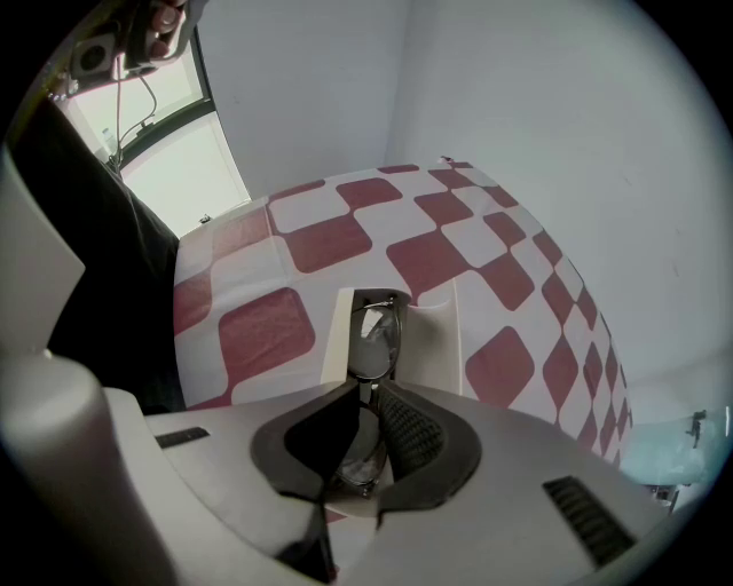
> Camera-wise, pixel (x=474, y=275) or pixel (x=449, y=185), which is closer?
pixel (x=474, y=275)
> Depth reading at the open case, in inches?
approx. 5.7 in
